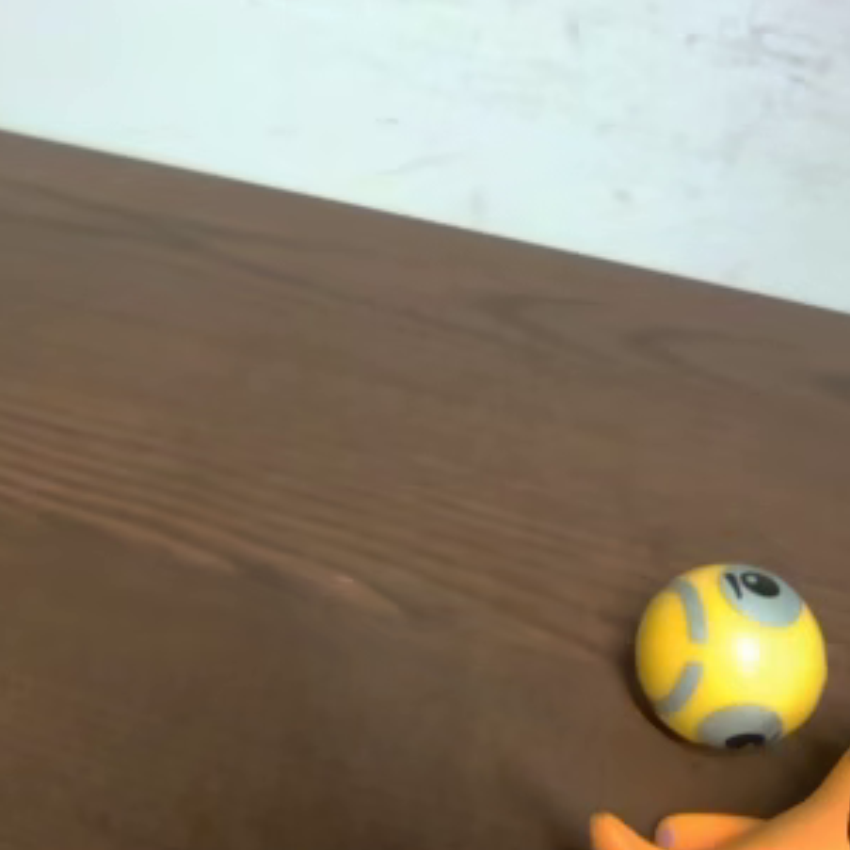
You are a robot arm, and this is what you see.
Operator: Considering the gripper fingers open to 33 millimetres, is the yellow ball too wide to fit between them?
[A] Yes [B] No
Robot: [A]
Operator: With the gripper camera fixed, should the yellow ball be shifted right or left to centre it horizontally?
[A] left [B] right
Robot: [A]
